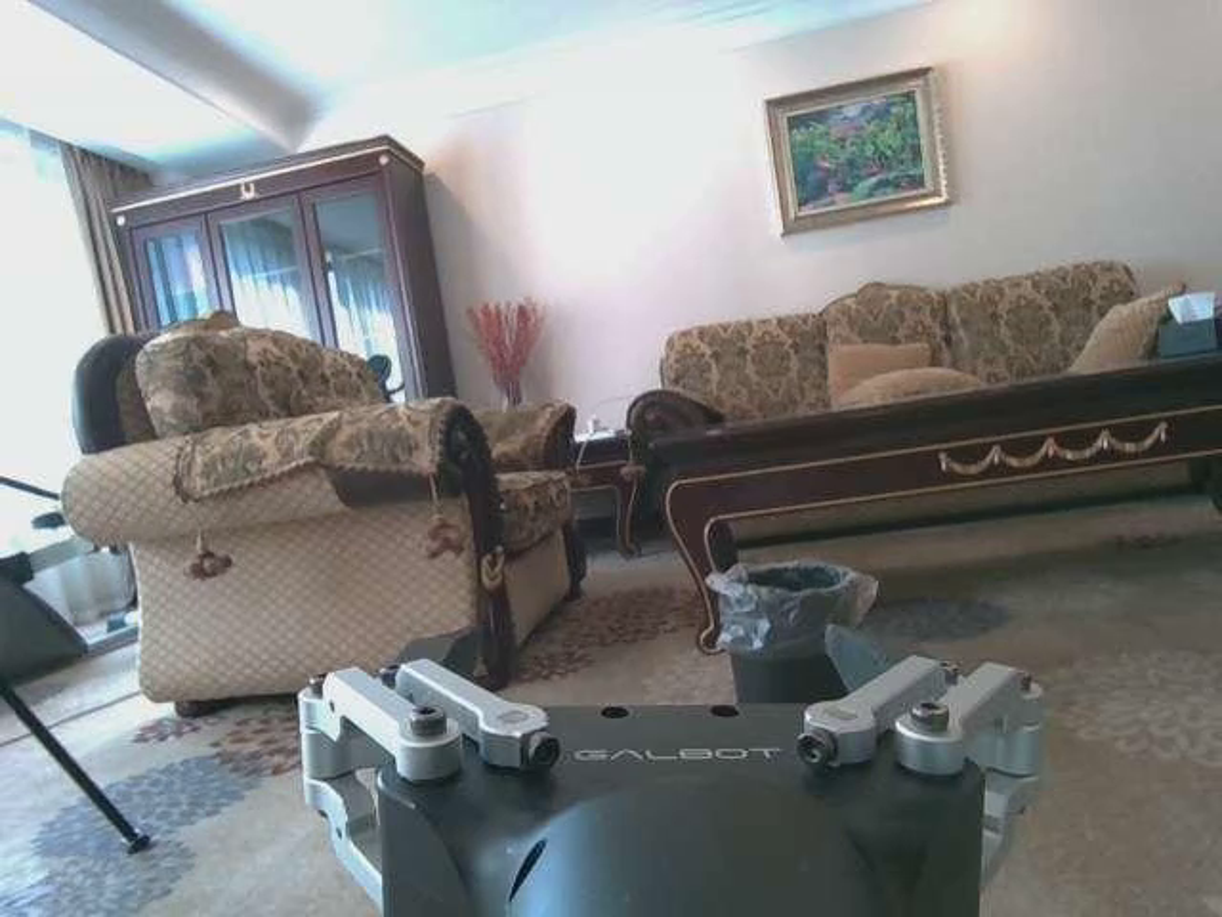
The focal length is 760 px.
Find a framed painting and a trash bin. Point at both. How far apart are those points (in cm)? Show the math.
Framed painting: pixel (860, 148), depth ≈ 360.1 cm
Trash bin: pixel (778, 606), depth ≈ 114.6 cm
Difference across the image ≈ 198.7 cm
Depth difference = 360.1 - 114.6 = 245.5 cm
Total distance = sqrt(difference across the image^2 + depth difference^2) = sqrt(198.7^2 + 245.5^2) = 315.8 cm
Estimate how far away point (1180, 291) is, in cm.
271.9
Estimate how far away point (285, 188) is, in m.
3.642
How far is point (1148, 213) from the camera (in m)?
3.427
